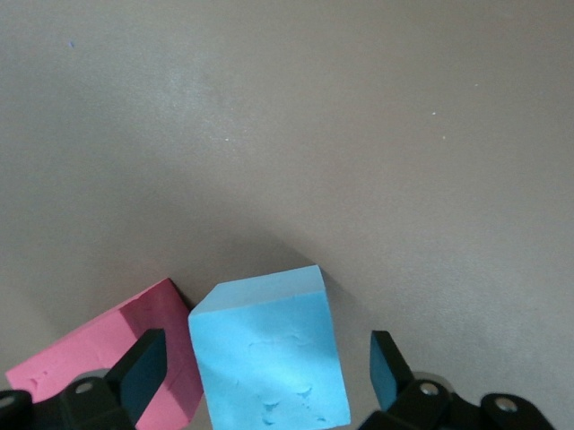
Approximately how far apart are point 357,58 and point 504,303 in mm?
166

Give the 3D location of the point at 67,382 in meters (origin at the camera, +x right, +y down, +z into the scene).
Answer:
(-0.096, 0.071, 0.149)

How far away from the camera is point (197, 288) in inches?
8.13

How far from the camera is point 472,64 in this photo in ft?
0.641

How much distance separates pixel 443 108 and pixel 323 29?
8.2 centimetres

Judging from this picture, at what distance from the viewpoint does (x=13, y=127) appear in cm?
20.3

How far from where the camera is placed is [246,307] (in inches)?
5.83

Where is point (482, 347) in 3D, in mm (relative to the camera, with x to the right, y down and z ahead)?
(115, 76, 205)

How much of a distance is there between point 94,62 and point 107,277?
0.127m

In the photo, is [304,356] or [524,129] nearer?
[304,356]

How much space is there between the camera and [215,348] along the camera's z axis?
14.8 centimetres

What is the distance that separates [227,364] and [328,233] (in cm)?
9.1

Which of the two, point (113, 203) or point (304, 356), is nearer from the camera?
point (304, 356)

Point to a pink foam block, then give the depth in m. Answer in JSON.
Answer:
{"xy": [99, 346], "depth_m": 0.148}

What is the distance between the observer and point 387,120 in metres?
0.198

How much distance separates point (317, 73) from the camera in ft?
0.649

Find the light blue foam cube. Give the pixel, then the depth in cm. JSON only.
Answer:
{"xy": [269, 359], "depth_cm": 14.7}

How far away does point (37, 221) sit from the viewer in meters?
0.207
